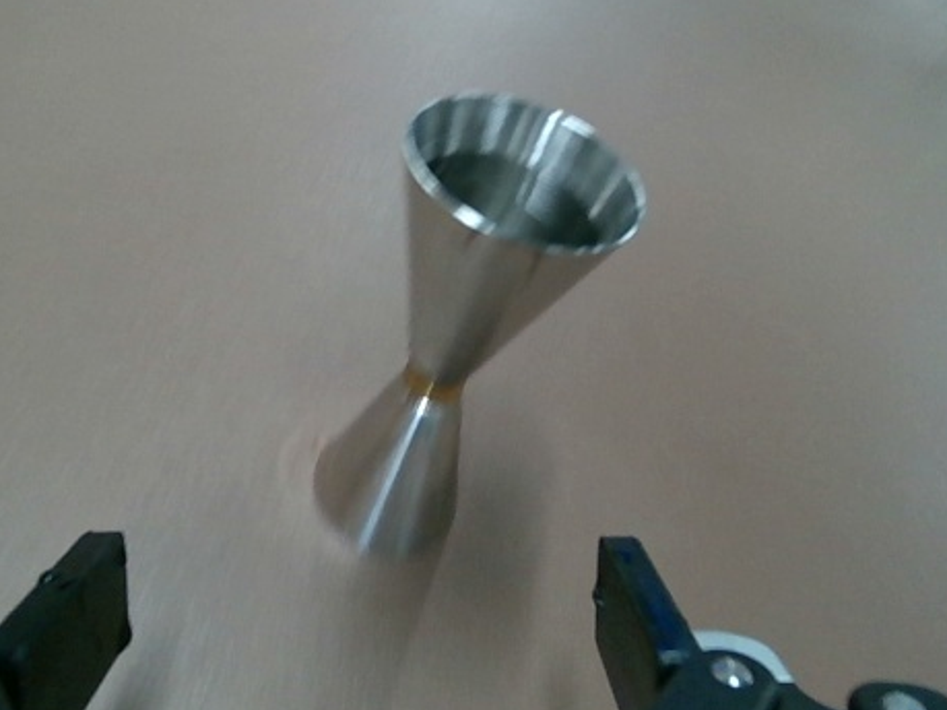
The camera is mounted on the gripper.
The gap between the jaw tips and the steel jigger is about 4.9 cm.
